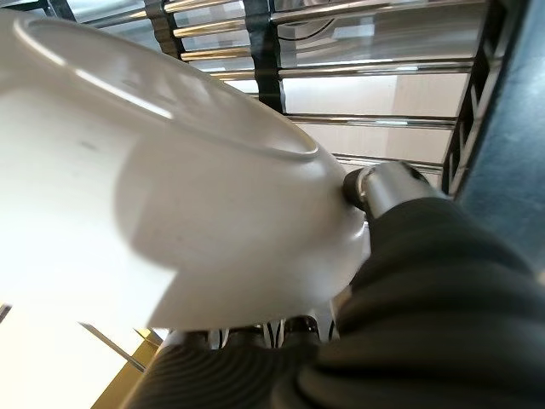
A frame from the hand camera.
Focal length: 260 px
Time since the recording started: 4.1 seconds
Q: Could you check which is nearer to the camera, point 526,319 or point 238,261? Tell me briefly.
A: Point 526,319.
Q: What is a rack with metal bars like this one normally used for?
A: Holding or drying dishes
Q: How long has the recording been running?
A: The recording has been running for 4.1 seconds.
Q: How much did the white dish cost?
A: The photo can't show what the dish cost.
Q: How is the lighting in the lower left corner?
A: Very bright and washed out
